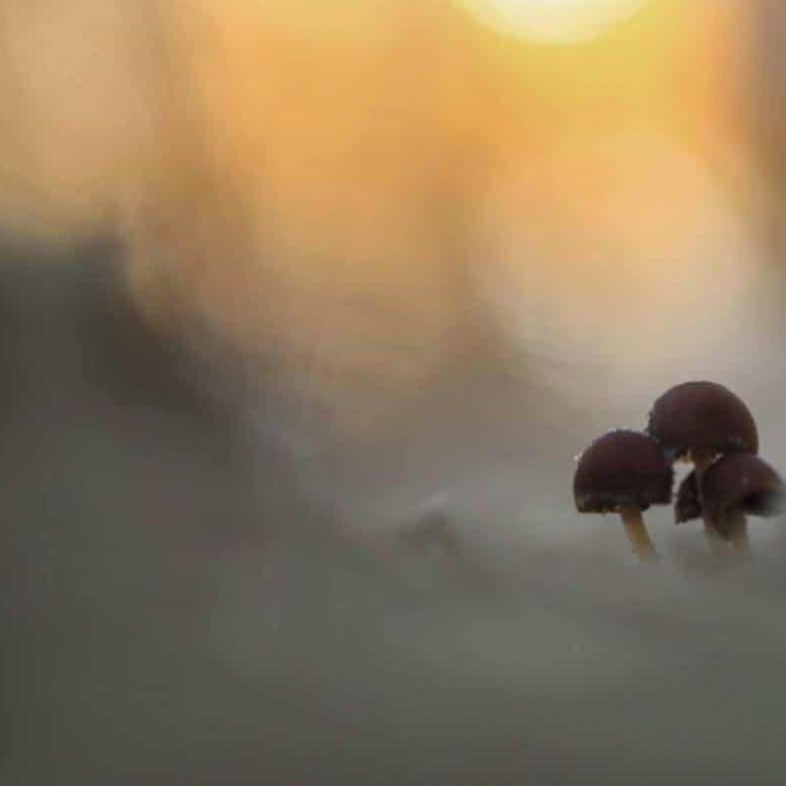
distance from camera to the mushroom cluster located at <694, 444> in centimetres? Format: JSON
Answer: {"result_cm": 19.3}
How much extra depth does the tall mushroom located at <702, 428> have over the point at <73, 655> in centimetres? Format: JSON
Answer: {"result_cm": 5.8}
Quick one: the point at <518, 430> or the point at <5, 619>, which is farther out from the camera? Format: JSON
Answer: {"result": "point at <518, 430>"}
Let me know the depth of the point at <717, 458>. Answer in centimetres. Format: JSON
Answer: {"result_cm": 19.6}
